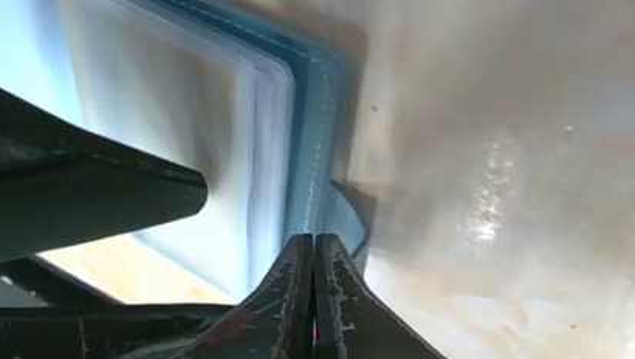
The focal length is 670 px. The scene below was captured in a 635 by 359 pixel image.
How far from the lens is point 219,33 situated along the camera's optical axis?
0.149 m

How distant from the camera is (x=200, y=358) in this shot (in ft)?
0.269

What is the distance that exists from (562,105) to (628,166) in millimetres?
17

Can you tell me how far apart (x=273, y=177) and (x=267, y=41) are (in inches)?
1.34

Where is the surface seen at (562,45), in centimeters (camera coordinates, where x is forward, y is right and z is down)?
(11.6, 4.3, -2.4)

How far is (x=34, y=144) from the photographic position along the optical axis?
129 mm

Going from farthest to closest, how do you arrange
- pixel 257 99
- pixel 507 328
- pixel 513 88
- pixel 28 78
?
pixel 28 78 > pixel 507 328 > pixel 257 99 > pixel 513 88

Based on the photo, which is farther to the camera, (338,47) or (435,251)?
(435,251)

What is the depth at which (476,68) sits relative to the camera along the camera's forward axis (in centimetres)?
12.8

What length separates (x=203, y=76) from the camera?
0.155 metres

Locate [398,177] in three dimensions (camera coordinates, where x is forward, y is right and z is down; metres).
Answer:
(0.157, 0.019, -0.001)

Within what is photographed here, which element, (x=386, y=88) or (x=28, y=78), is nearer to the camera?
(x=386, y=88)

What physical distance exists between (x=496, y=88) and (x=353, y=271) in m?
0.045

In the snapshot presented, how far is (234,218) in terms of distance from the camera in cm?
18.3

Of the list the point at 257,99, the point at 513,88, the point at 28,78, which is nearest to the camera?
the point at 513,88

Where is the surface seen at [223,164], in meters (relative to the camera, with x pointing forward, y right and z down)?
(0.170, -0.024, -0.004)

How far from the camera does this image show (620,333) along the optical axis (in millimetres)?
151

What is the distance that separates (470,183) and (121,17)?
0.089 m

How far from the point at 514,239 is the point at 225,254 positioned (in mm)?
87

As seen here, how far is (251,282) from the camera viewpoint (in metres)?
0.201

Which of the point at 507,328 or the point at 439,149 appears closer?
the point at 439,149

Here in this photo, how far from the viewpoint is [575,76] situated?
118 millimetres

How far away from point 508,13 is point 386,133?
0.042 meters
